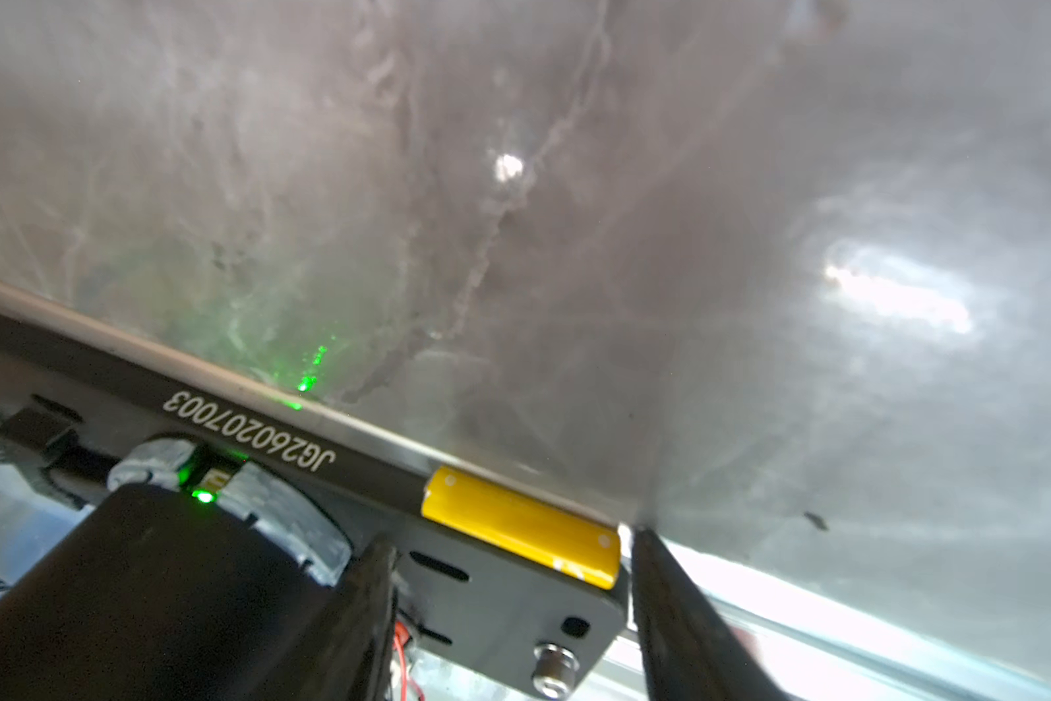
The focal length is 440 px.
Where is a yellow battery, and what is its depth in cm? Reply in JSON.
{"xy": [564, 542], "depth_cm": 9.4}
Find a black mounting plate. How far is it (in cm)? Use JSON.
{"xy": [11, 366], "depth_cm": 11.2}
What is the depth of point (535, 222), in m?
0.063
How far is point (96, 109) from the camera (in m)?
0.074
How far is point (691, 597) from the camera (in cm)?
7.3
